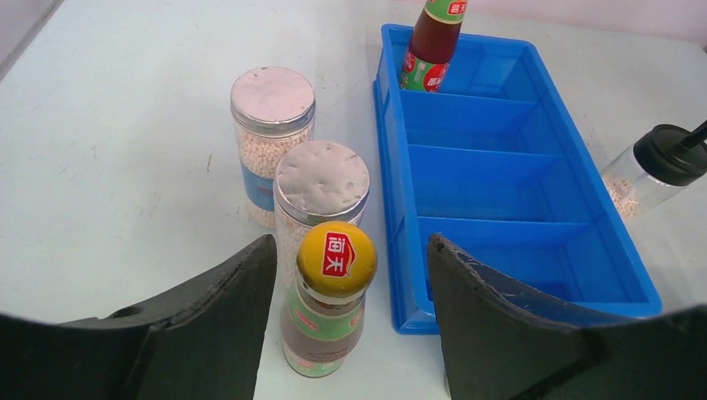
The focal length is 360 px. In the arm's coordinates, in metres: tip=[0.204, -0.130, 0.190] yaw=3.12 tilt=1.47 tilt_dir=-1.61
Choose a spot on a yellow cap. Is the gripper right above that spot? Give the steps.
Yellow cap: pixel (337, 258)
Spot straight below the gripper: (351, 243)
Error right in the picture ≈ -0.007 m
Error up in the picture ≈ -0.009 m
Picture right, in the arm's axes = (cos(yaw), sin(yaw)) = (cos(3.12), sin(3.12)) = (-1.000, 0.022)
Picture up, in the arm's axes = (-sin(yaw), cos(yaw)) = (-0.022, -1.000)
Move = error right × picture right + error up × picture up = -0.007 × (-1.000, 0.022) + (-0.009) × (-0.022, -1.000) = (0.007, 0.009) m
Target = tip + move = (0.204, -0.130) + (0.007, 0.009) = (0.211, -0.121) m
Distance to move = √(0.007² + 0.009²) = 0.011 m
Lined up (within 0.02 m)? 0.011 < 0.02, so yes
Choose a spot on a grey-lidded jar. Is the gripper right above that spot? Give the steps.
Grey-lidded jar: pixel (323, 179)
Spot straight below the gripper: (351, 243)
Error right in the picture ≈ -0.012 m
Error up in the picture ≈ 0.060 m
Picture right, in the arm's axes = (cos(yaw), sin(yaw)) = (cos(3.12), sin(3.12)) = (-1.000, 0.022)
Picture up, in the arm's axes = (-sin(yaw), cos(yaw)) = (-0.022, -1.000)
Move = error right × picture right + error up × picture up = -0.012 × (-1.000, 0.022) + 0.060 × (-0.022, -1.000) = (0.011, -0.060) m
Target = tip + move = (0.204, -0.130) + (0.011, -0.060) = (0.215, -0.190) m
Distance to move = √(0.011² + (-0.060)²) = 0.061 m
Lined up (within 0.02 m)? 0.061 ≥ 0.02, so no
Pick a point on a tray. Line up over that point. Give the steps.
Tray: pixel (492, 179)
Spot straight below the gripper: (351, 243)
Error right in the picture ≈ 0.183 m
Error up in the picture ≈ 0.177 m
Picture right, in the arm's axes = (cos(yaw), sin(yaw)) = (cos(3.12), sin(3.12)) = (-1.000, 0.022)
Picture up, in the arm's axes = (-sin(yaw), cos(yaw)) = (-0.022, -1.000)
Move = error right × picture right + error up × picture up = 0.183 × (-1.000, 0.022) + 0.177 × (-0.022, -1.000) = (-0.187, -0.173) m
Target = tip + move = (0.204, -0.130) + (-0.187, -0.173) = (0.017, -0.303) m
Distance to move = √((-0.187)² + (-0.173)²) = 0.255 m
Already lined up (within 0.02 m)? 0.255 ≥ 0.02, so no
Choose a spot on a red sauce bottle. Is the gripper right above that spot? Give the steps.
Red sauce bottle: pixel (438, 27)
Spot straight below the gripper: (351, 243)
Error right in the picture ≈ 0.096 m
Error up in the picture ≈ 0.281 m
Picture right, in the arm's axes = (cos(yaw), sin(yaw)) = (cos(3.12), sin(3.12)) = (-1.000, 0.022)
Picture up, in the arm's axes = (-sin(yaw), cos(yaw)) = (-0.022, -1.000)
Move = error right × picture right + error up × picture up = 0.096 × (-1.000, 0.022) + 0.281 × (-0.022, -1.000) = (-0.102, -0.279) m
Target = tip + move = (0.204, -0.130) + (-0.102, -0.279) = (0.102, -0.409) m
Distance to move = √((-0.102)² + (-0.279)²) = 0.297 m
Lined up (within 0.02 m)? 0.297 ≥ 0.02, so no
